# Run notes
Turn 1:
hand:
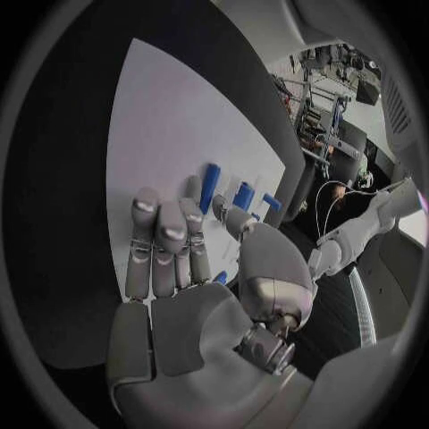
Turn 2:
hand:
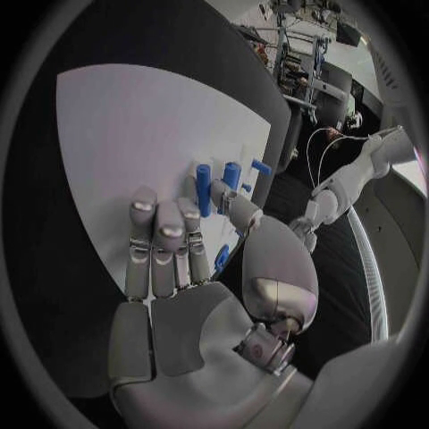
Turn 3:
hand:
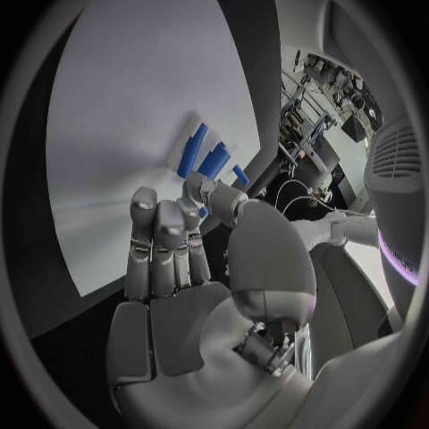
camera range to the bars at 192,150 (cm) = 11.4
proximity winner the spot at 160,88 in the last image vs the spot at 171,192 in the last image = spot at 160,88 in the last image
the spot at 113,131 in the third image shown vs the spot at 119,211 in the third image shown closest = spot at 113,131 in the third image shown
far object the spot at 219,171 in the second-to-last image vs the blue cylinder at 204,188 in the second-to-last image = spot at 219,171 in the second-to-last image
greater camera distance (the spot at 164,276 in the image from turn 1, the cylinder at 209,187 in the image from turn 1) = cylinder at 209,187 in the image from turn 1
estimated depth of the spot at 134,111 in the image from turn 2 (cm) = 6.1
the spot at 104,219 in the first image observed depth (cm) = 8.5
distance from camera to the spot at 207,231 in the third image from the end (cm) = 18.9
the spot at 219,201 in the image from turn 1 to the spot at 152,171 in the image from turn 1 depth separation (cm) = 3.2
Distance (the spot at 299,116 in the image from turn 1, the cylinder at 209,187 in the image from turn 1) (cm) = 130.1
